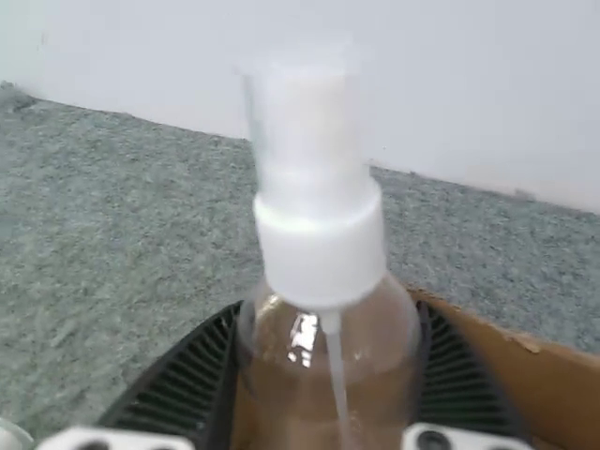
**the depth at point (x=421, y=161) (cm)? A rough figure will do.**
36 centimetres or so.

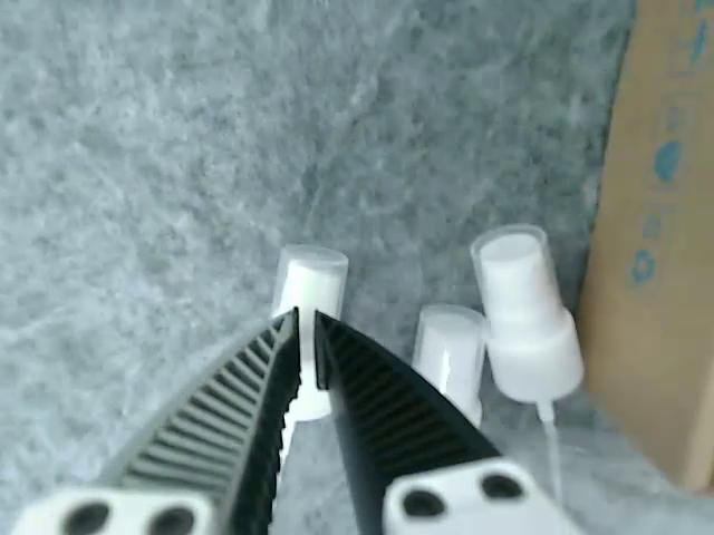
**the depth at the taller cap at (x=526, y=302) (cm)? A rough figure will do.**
13 centimetres or so.

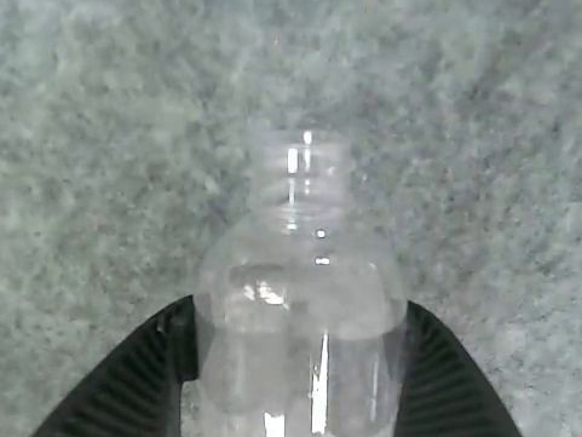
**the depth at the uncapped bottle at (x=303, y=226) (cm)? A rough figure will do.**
12 centimetres or so.

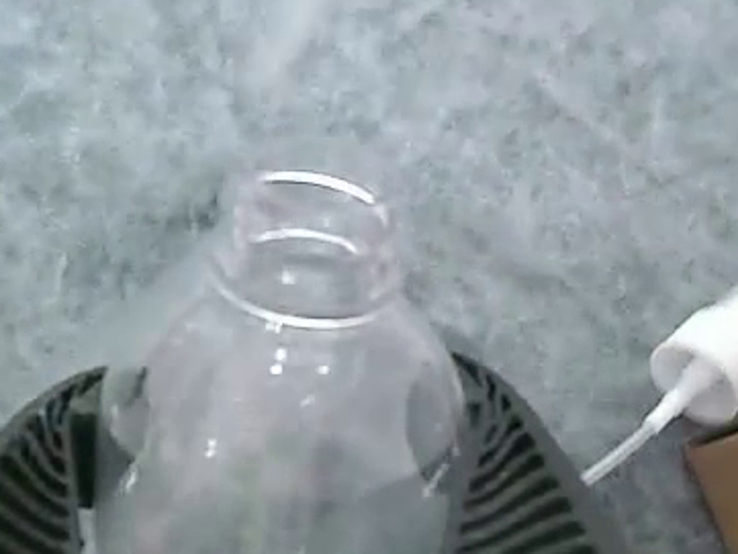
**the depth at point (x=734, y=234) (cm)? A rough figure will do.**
26 centimetres or so.

